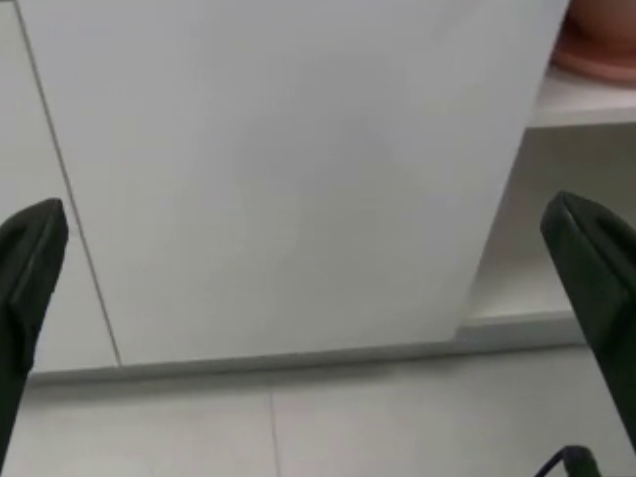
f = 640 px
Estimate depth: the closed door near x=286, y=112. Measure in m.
0.502
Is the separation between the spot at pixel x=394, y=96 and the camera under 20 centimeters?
nope
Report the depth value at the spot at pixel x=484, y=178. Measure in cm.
59.5
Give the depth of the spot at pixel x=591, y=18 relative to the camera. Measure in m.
0.625
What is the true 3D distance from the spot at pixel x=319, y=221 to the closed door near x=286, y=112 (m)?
0.123
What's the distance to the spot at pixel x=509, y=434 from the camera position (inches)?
31.0
